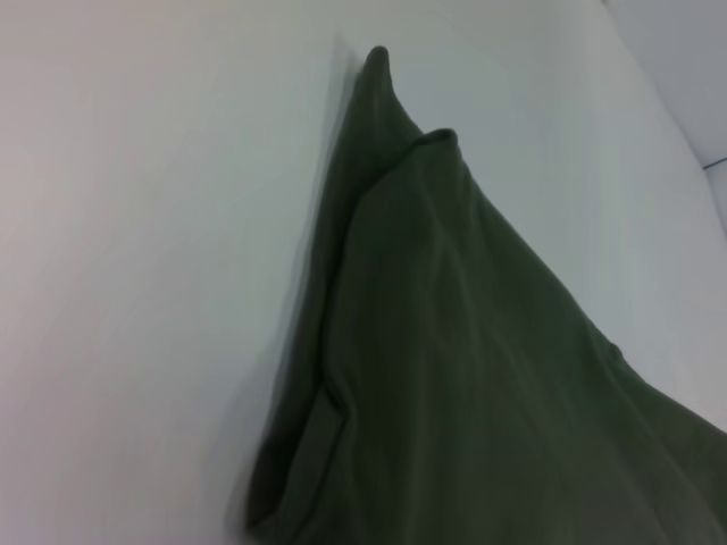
camera-to-pixel [450, 256] distance	262 mm
the cloth at pixel [477, 374] observed depth	250 mm
farthest of pixel [428, 173] and pixel [274, 287]	pixel [428, 173]
range delta pixel [302, 252] minus pixel [377, 518]	52 mm
